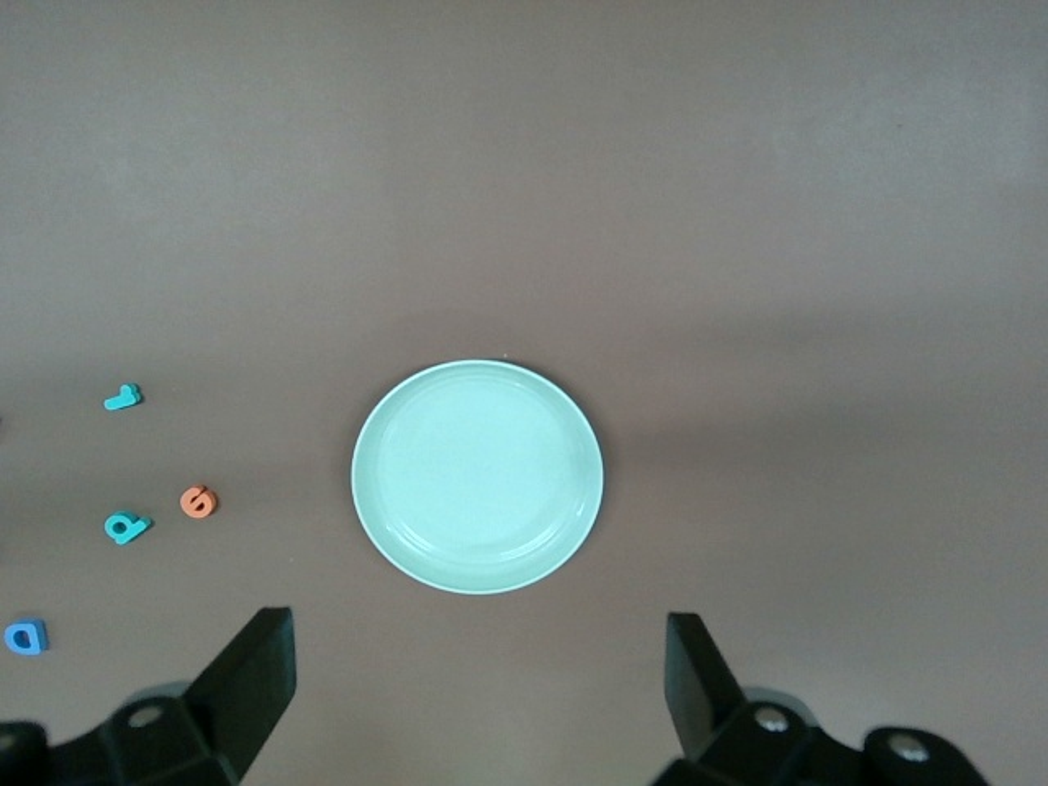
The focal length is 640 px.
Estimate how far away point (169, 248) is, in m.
0.472
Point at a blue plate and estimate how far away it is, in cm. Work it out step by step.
Position in the image: (478, 470)
Edges: (351, 477), (601, 477)
Apparent size = 601 − 351 = 250 px
Real size ≈ 19.4 cm
Depth = focal length × real size / apparent size = 640 × 19.4 / 250 = 49.7 cm
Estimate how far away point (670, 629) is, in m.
0.141
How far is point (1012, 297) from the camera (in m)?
0.488
